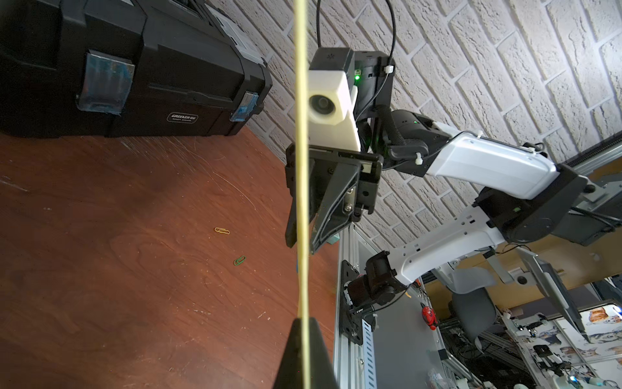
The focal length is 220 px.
[request] What's the camera's distance to the surface at 333,34 (centimetres)? Number only.
[reply] 53.7
[request] What's the camera's distance to the surface at 207,216 (centimetres)? Number only.
[reply] 38.2
[request] What's the camera's distance to the surface at 501,183 (centimetres)? Number only.
[reply] 32.2
[request] What's the camera's distance to the surface at 503,64 (centimetres)? Number only.
[reply] 50.9
[request] What's the camera's distance to the surface at 93,76 (centimetres)? Number only.
[reply] 23.9
